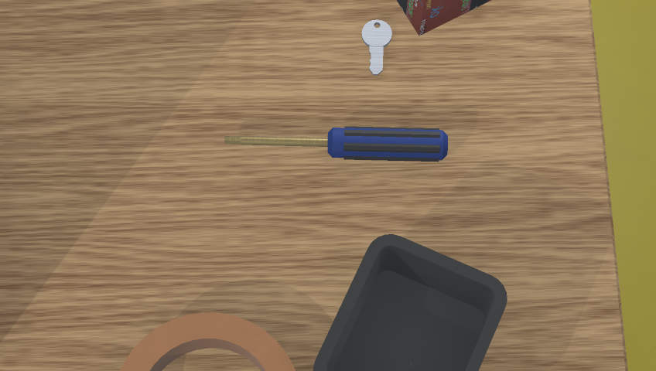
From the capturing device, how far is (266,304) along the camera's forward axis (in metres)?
0.805

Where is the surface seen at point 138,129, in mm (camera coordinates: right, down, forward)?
(-117, -35, 844)

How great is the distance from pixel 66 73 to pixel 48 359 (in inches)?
7.22

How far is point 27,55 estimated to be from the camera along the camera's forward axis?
33.92 inches

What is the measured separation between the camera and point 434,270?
77.2 centimetres

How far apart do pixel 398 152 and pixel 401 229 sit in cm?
4.7

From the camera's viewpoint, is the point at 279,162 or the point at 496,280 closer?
the point at 496,280

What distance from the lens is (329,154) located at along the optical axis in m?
0.828

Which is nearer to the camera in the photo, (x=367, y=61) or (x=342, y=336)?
(x=342, y=336)

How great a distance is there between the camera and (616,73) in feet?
5.429

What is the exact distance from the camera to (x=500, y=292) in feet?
2.473

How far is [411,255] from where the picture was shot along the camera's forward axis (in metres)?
0.765

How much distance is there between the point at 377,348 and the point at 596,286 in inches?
5.37

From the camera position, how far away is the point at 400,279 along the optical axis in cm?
80.7

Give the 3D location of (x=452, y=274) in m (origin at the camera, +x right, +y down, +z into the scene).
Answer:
(0.070, 0.050, 0.764)

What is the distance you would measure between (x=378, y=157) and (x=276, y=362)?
0.143 metres

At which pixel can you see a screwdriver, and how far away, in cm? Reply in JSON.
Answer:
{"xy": [367, 143], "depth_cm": 82.0}

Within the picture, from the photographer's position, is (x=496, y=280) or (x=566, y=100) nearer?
(x=496, y=280)
